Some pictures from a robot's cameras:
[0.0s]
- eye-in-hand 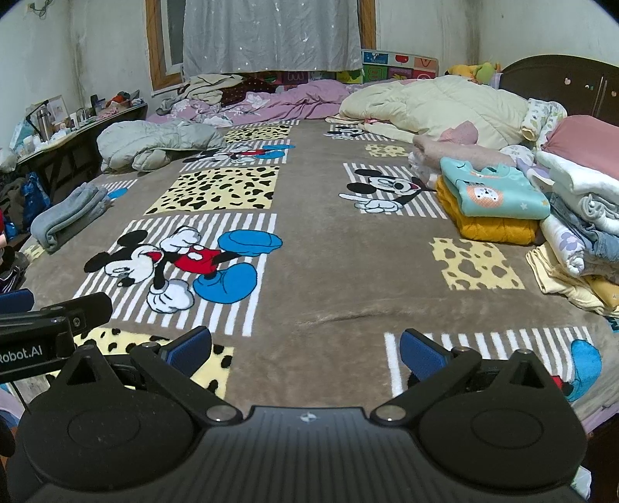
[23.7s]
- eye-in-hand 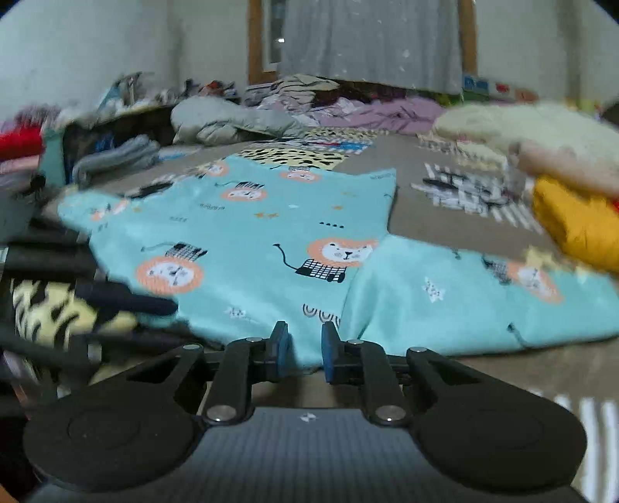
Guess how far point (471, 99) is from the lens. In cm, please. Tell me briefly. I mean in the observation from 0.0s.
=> Maybe 83.0 cm.
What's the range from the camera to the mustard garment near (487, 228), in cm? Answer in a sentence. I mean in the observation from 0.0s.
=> That's 43.4 cm.
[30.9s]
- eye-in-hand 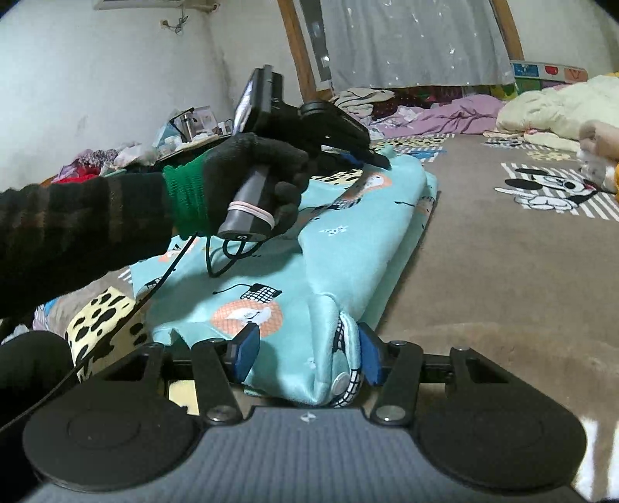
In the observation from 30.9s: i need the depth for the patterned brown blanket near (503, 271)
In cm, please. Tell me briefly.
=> Roughly 18.5 cm.
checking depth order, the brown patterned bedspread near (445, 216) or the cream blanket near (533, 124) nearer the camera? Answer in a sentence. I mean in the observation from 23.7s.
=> The brown patterned bedspread is in front.
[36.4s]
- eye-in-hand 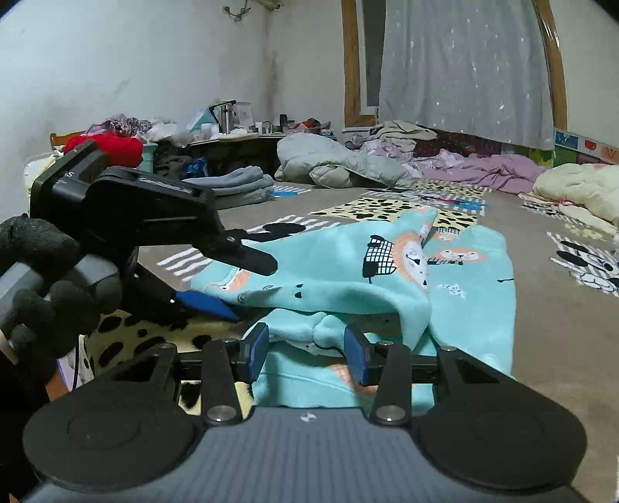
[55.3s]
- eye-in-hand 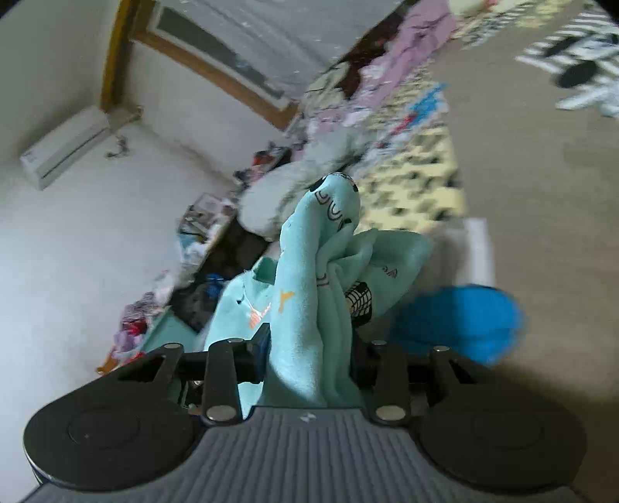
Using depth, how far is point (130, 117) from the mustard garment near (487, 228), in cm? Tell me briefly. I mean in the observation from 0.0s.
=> ~213.6 cm
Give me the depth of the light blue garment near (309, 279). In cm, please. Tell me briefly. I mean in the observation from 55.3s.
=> Looks like 10.3 cm.
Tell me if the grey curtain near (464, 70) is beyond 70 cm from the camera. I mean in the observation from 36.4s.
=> yes
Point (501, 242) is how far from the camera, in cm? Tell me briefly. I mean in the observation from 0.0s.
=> Approximately 44.6 cm.
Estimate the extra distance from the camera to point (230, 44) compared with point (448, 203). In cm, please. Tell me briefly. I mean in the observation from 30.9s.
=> About 154.5 cm further away.
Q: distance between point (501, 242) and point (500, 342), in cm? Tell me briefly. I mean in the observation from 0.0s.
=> Looks like 24.2 cm.
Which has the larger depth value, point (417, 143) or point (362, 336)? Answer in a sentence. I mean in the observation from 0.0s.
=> Point (417, 143) is deeper.
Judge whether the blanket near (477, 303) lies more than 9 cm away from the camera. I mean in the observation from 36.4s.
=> yes
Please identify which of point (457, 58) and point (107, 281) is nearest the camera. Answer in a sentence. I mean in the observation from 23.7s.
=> The closer one is point (107, 281).
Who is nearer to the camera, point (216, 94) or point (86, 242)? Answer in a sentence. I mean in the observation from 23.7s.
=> Point (86, 242) is closest.
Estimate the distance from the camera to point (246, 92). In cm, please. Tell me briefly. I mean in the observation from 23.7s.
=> Roughly 180.4 cm.
